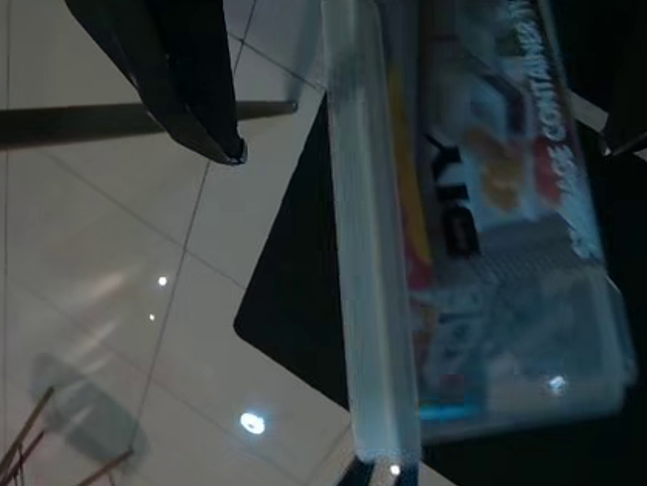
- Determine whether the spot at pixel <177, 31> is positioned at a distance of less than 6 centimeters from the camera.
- no
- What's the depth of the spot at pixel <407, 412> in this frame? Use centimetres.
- ~12 centimeters
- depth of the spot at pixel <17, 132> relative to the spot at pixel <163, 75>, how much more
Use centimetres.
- ~57 centimeters
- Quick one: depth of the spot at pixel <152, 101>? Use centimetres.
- ~8 centimeters
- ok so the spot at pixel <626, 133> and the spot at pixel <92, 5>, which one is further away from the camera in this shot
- the spot at pixel <626, 133>
